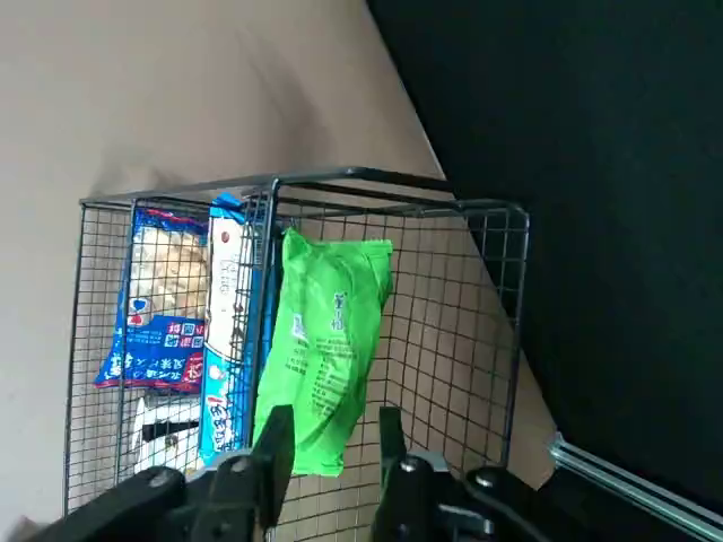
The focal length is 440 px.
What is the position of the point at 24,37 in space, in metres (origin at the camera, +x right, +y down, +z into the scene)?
(-0.336, -0.234, 0.433)

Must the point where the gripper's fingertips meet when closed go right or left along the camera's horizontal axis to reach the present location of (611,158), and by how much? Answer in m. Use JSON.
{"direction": "right", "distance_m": 0.290}

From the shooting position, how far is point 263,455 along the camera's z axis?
115 mm

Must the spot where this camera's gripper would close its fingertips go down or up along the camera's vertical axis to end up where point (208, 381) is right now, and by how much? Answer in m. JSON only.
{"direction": "down", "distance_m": 0.035}

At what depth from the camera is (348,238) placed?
25.04 inches

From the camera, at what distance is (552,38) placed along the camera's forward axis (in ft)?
1.52

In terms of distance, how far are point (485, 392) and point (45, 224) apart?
0.71 meters

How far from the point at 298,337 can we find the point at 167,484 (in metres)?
0.11

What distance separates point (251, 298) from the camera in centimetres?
33.8

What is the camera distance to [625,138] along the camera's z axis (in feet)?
1.53

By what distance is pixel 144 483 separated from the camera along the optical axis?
0.326 feet

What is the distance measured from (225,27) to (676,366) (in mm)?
731

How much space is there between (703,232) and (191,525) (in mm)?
554

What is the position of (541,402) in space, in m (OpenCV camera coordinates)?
(0.360, 0.262, 0.878)

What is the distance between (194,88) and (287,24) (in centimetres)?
15.3

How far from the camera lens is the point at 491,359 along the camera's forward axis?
801 mm

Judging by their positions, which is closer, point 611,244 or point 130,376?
point 130,376

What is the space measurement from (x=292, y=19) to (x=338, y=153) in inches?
7.01

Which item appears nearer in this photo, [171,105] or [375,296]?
[375,296]

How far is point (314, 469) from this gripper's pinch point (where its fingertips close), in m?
0.06

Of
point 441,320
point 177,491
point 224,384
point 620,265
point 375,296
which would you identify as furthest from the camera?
point 441,320

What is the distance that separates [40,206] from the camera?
1.474 feet

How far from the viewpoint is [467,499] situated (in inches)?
3.99

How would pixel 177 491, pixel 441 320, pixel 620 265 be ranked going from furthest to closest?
pixel 441 320
pixel 620 265
pixel 177 491

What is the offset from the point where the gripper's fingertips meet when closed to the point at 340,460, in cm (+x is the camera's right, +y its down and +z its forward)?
(-0.2, 3.1, 4.4)

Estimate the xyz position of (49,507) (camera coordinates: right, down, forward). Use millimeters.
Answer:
(-345, 258, 478)

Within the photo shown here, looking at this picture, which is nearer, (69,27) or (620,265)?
(69,27)
